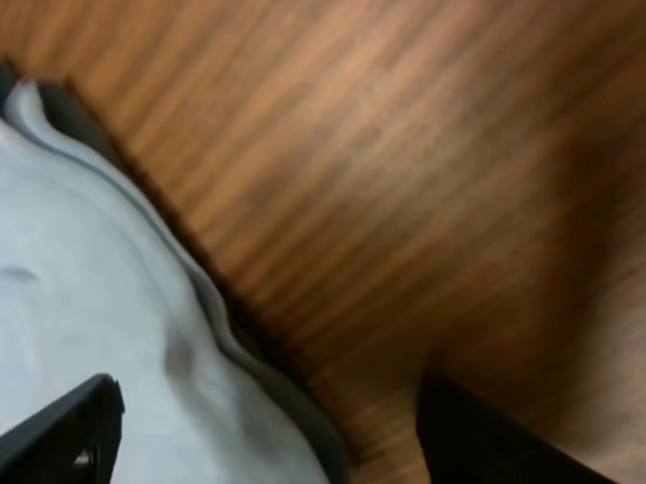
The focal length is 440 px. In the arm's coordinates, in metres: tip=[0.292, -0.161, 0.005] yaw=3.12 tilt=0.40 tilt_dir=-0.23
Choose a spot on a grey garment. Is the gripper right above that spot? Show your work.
Grey garment: at (45, 112)
Spot straight below the gripper: (292, 361)
Offset right in the picture ≈ -0.063 m
Offset up in the picture ≈ 0.057 m
Picture right, in the arm's axes = (cos(yaw), sin(yaw)) = (cos(3.12), sin(3.12)) = (-1.000, 0.022)
Picture up, in the arm's axes = (-sin(yaw), cos(yaw)) = (-0.022, -1.000)
Move = offset right · picture right + offset up · picture up = -0.063 · (-1.000, 0.022) + 0.057 · (-0.022, -1.000) = (0.062, -0.058) m
New position = tip + move = (0.292, -0.161) + (0.062, -0.058) = (0.354, -0.219) m
Distance to move = √(0.062² + (-0.058)²) = 0.085 m
Lined up (within 0.02 m)? 0.085 ≥ 0.02, so no
